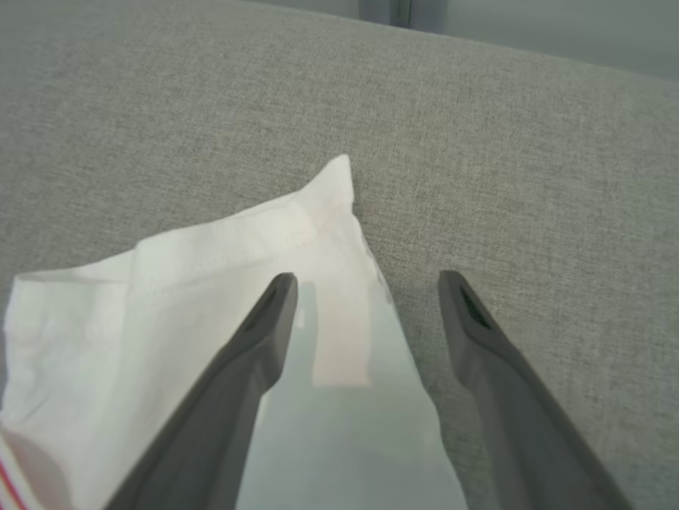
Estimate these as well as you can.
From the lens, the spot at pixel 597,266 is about 12.0 centimeters away.
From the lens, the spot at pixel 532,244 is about 12.3 centimeters away.
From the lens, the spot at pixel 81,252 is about 12.9 centimeters away.
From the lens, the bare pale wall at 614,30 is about 35.5 centimeters away.
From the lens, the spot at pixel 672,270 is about 11.8 centimeters away.
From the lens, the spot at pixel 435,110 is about 14.2 centimeters away.
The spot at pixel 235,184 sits 13.5 centimeters from the camera.
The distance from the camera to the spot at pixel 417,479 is 10.5 centimeters.
